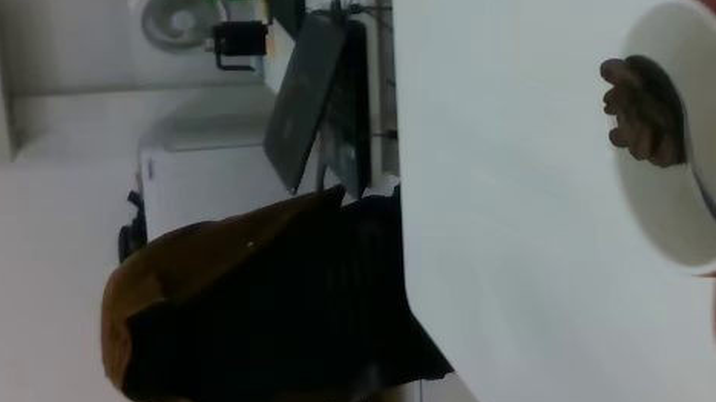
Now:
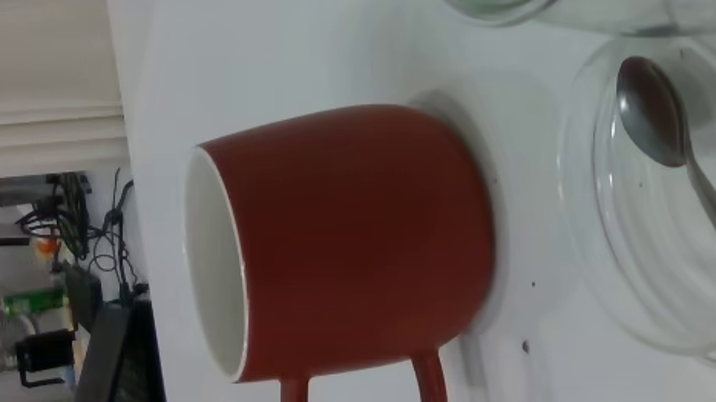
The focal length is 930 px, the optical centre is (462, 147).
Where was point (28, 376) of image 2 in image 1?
[223, 59]
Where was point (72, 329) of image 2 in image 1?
[266, 22]
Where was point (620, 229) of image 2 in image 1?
out of view
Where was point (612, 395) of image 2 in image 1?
out of view
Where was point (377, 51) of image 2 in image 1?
out of view
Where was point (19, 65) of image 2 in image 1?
out of view
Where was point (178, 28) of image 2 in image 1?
out of view
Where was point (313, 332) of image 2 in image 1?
out of view
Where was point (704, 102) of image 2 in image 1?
out of view
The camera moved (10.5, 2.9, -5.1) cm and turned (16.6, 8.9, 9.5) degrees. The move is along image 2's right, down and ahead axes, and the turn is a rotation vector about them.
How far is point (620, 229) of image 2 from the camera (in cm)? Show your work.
Match in image 1: out of view, so can't triangulate
Depth ≈ 25.9 cm
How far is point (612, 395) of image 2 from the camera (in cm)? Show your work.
Match in image 1: out of view, so can't triangulate
Depth ≈ 27.2 cm
